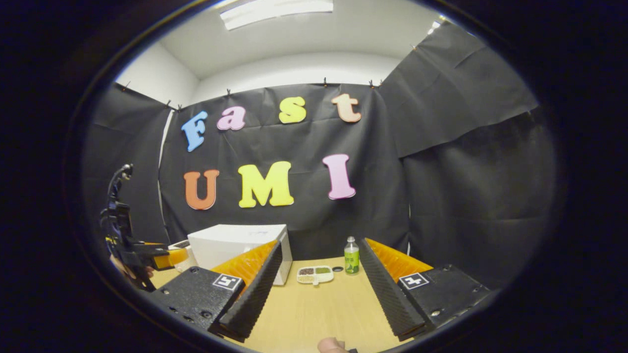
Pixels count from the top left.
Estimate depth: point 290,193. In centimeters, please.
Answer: 102.0 centimeters
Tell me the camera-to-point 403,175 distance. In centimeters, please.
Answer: 98.9 centimeters
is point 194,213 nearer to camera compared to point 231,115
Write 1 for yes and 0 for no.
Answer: 1
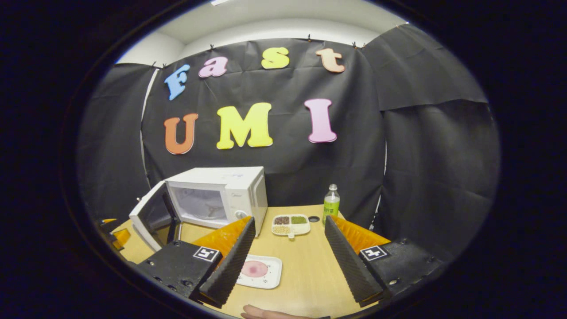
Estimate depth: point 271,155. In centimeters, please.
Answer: 88.0 centimeters
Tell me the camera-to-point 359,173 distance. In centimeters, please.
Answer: 87.5 centimeters
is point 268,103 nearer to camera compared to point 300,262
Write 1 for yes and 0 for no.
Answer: 0
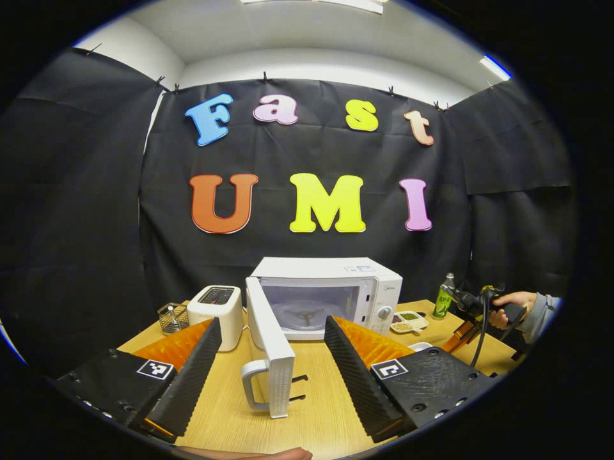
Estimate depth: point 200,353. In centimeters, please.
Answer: 8.3 centimeters
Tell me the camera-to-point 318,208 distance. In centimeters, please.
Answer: 87.6 centimeters
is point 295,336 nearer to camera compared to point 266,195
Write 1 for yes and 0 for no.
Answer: 1
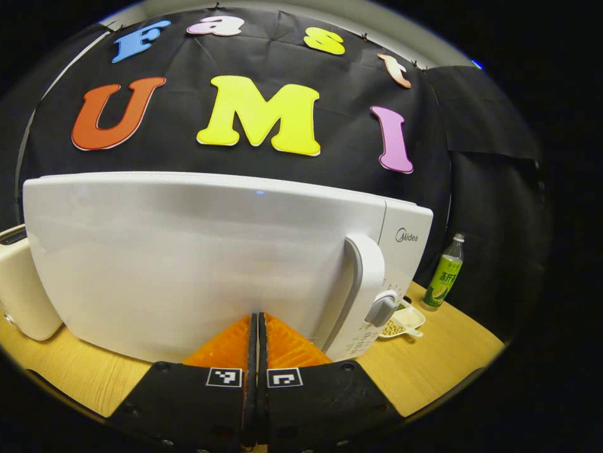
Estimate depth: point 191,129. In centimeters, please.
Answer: 40.5 centimeters
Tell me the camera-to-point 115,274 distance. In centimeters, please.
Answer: 9.2 centimeters
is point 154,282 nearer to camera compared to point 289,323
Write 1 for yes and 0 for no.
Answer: 1
